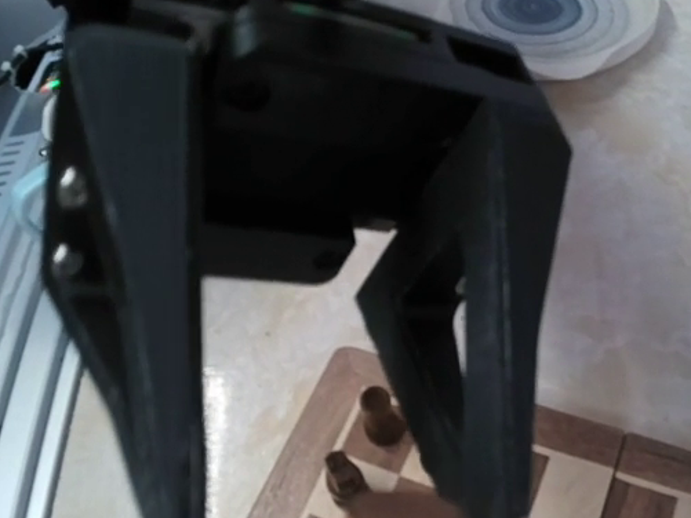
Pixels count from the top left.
Prompt: Point 400,145 — depth? Use cm. Tell me briefly.
Response: Around 14.1 centimeters.

Prompt: Point 647,317 — depth? Use cm. Tell me briefly.
Response: Around 35.7 centimeters.

Prompt: Point 18,382 — depth? Use cm. Tell me briefly.
Response: Around 38.8 centimeters.

Prompt: Point 98,345 — depth? Use cm. Tell me briefly.
Response: Around 12.3 centimeters.

Prompt: Point 68,69 — depth? Use cm. Tell me briefly.
Response: Around 10.2 centimeters.

Prompt: Point 451,232 — depth? Use cm. Tell me briefly.
Response: Around 13.9 centimeters.

Prompt: depth from camera for point 168,340
Use cm. Answer in a sentence.
Response: It's about 9.5 centimeters away.

